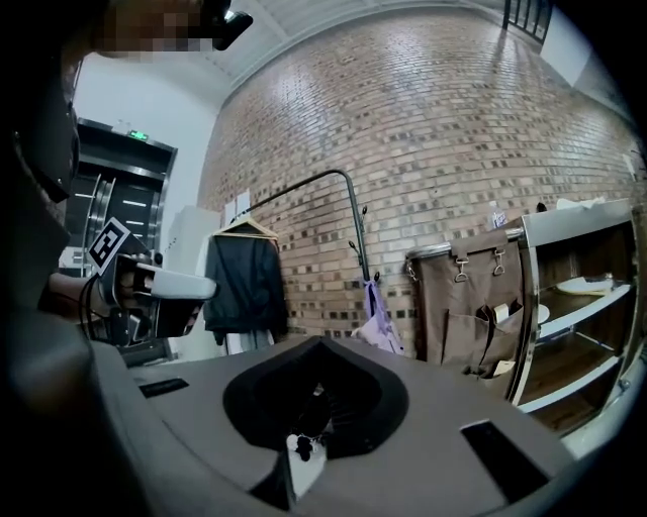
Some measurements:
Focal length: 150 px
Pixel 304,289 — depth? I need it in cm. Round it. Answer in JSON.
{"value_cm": 103}

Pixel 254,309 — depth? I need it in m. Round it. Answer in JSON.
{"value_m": 0.93}

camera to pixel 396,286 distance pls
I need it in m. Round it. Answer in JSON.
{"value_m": 0.77}

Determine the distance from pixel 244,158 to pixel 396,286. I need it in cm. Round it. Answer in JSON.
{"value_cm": 201}

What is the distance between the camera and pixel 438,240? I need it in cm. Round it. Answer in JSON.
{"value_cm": 68}

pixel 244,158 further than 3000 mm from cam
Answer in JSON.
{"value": false}

